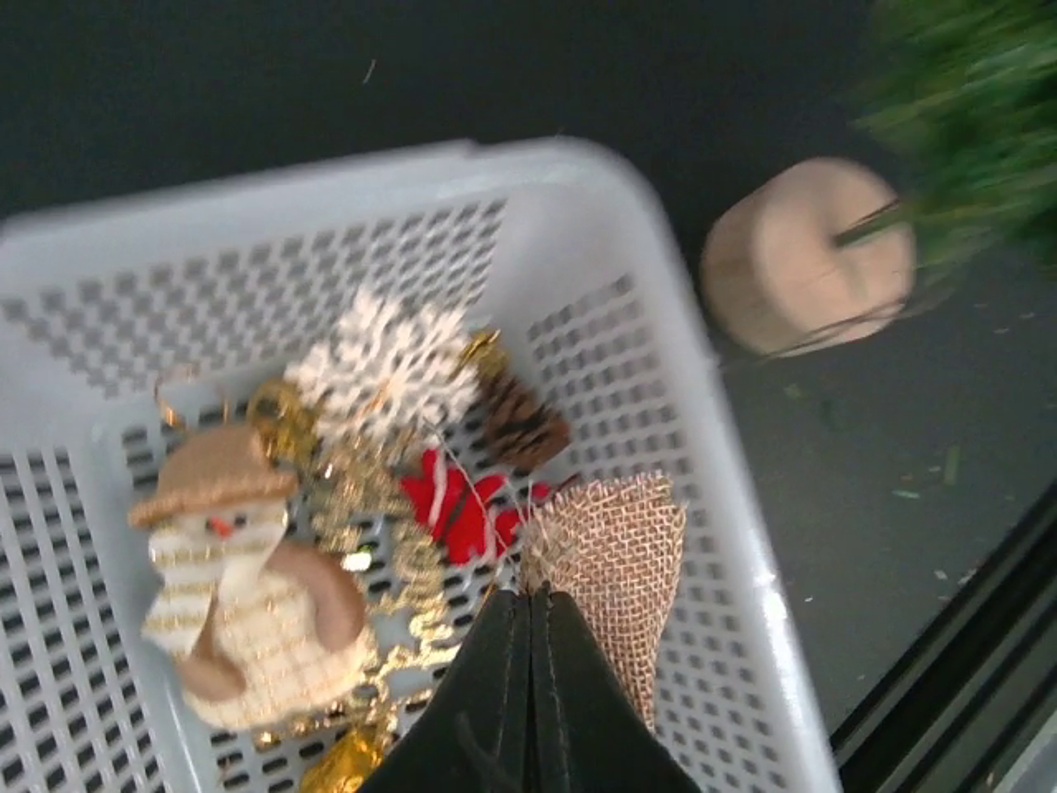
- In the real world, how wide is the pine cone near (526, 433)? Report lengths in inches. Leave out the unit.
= 1.6
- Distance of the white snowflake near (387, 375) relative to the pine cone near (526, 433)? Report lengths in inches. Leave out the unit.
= 2.6
